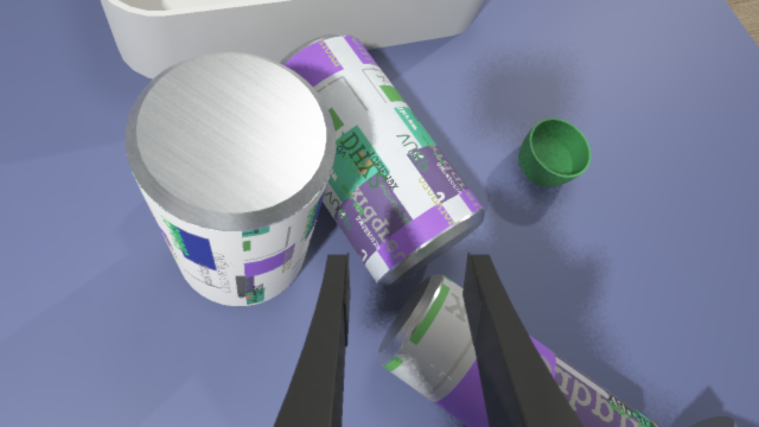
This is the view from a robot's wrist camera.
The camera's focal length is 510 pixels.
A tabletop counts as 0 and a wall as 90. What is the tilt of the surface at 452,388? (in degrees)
~52°

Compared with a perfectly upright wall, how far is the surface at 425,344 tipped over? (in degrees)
~59°

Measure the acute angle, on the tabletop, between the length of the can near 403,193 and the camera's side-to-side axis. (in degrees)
~55°

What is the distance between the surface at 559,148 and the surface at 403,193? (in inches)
~6.1 in

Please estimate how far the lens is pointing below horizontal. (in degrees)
~65°

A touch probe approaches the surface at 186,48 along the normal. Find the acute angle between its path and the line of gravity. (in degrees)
~90°

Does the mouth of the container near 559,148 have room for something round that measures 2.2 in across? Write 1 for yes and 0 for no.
0

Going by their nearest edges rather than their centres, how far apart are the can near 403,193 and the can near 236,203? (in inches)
~0.4 in

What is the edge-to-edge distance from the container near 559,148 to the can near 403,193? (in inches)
~2.6 in

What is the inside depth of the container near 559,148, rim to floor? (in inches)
~0.6 in

